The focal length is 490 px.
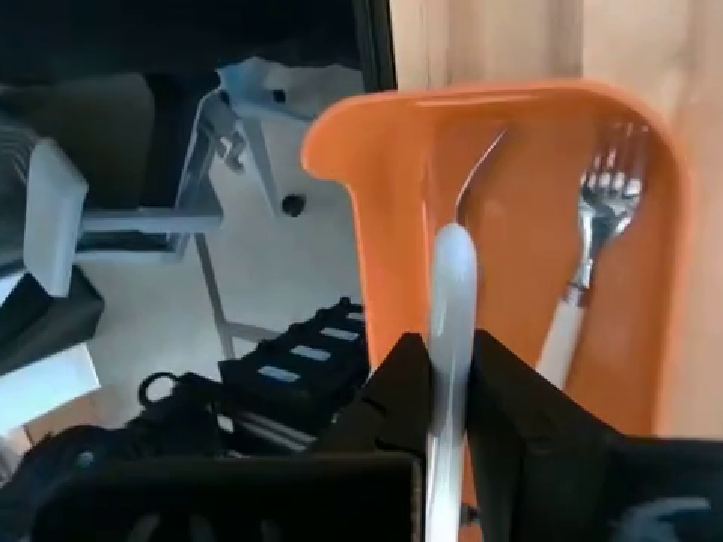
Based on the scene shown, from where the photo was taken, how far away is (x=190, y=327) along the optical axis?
2.050m

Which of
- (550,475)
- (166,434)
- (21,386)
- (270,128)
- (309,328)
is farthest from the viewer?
(21,386)

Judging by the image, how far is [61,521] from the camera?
0.038m

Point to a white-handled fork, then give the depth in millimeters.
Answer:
[449,339], 87 millimeters

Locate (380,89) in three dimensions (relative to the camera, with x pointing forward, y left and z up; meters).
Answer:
(0.263, -0.010, 0.097)

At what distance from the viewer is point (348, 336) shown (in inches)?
19.60

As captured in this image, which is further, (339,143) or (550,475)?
(339,143)

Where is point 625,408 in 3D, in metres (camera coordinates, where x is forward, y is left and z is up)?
(0.231, -0.130, -0.068)

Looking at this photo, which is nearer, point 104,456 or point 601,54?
point 601,54

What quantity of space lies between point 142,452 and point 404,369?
0.406m

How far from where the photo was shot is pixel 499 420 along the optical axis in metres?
0.075

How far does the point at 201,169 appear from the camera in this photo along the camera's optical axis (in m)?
1.016

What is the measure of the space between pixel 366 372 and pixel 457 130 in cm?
26.3

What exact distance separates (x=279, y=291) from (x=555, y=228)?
4.752 feet

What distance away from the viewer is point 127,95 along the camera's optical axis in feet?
2.719

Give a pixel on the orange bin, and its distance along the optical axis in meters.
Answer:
(508, 121), 0.223 meters

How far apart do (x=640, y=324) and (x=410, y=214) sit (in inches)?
4.84

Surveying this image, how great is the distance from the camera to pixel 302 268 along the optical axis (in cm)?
152.6

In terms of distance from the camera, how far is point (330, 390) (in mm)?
411
